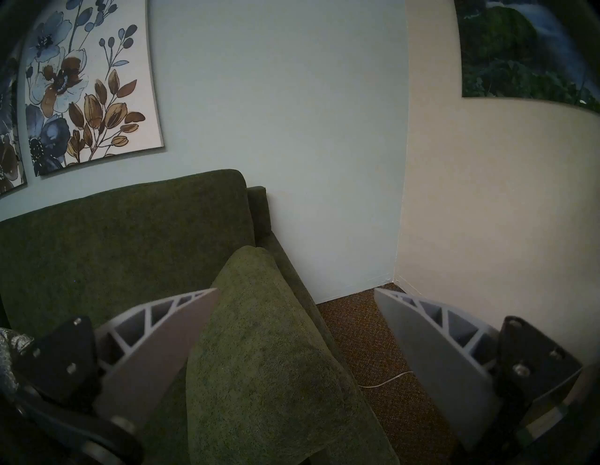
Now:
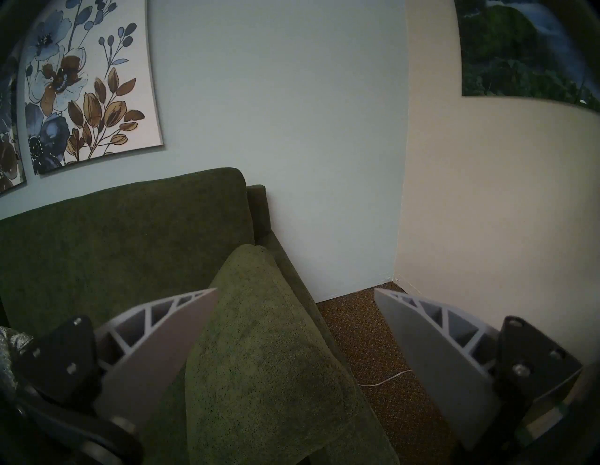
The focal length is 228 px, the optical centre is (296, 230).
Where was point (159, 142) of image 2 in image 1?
[160, 143]
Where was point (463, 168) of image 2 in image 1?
[463, 169]
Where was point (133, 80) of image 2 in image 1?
[134, 81]
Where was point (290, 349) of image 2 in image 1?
[291, 351]
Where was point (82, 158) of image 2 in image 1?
[82, 159]
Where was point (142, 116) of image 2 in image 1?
[142, 118]
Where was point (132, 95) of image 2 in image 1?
[132, 97]
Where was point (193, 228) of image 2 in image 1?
[194, 230]
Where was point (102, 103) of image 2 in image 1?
[103, 105]
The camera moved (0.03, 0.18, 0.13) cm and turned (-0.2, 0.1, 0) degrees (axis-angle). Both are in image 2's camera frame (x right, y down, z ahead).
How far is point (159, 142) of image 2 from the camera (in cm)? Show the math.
Match in image 1: (160, 143)
Lens distortion: too large to triangulate
Depth ~ 85.8 cm
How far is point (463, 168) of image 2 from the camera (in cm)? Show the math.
Match in image 1: (463, 169)
Lens distortion: too large to triangulate
Depth ~ 90.9 cm
